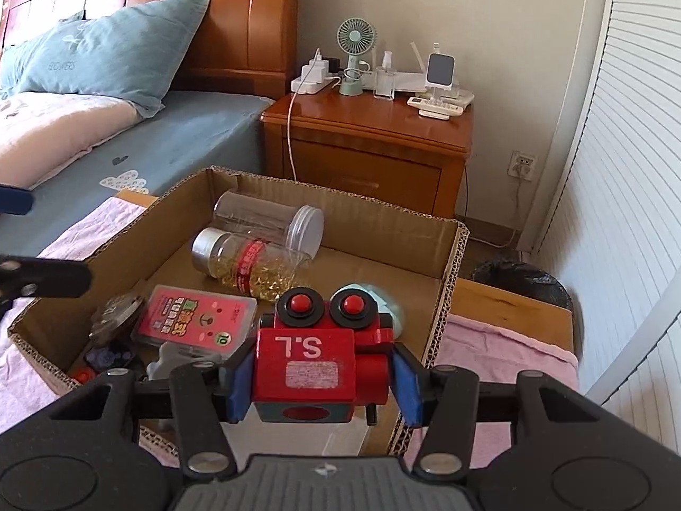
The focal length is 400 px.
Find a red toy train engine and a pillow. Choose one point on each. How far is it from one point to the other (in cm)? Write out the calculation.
Red toy train engine: pixel (322, 354), depth: about 12.5 cm
Pillow: pixel (128, 53), depth: about 84.6 cm
Gap across the image: about 77.1 cm
Depth gap = 84.6 - 12.5 = 72.1 cm
Total distance = sqrt(gap across the image^2 + depth gap^2) = sqrt(77.1^2 + 72.1^2) = 105.6 cm
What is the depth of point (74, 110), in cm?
73.4
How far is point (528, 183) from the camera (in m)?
1.139
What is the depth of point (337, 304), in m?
0.140
